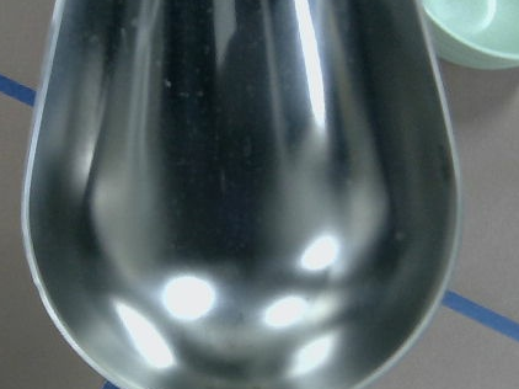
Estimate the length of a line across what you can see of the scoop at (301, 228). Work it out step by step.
Physical size ≈ 12.5 cm
Opposite edges: (23, 228), (456, 228)
Apparent size = 456 - 23 = 433 px
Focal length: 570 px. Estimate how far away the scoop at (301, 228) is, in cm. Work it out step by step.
Distance from the camera = focal length * physical size / apparent size = 570 * 12.5 / 433 = 16.5 cm
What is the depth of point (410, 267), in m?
0.16
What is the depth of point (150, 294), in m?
0.16
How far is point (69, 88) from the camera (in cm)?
17.6
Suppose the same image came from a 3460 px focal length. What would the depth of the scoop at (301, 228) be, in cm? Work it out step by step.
Distance from the camera = focal length * physical size / apparent size = 3460 * 12.5 / 433 = 99.9 cm
